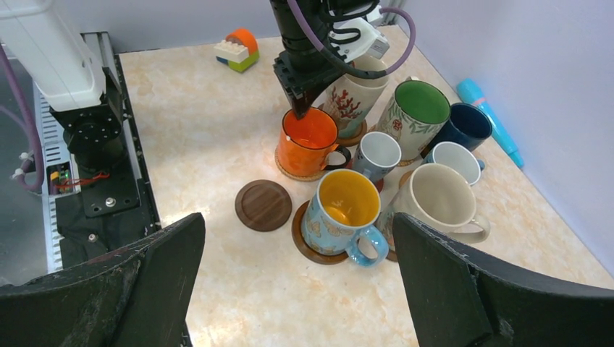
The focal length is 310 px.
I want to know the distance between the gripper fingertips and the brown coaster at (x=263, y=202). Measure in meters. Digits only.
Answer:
0.358
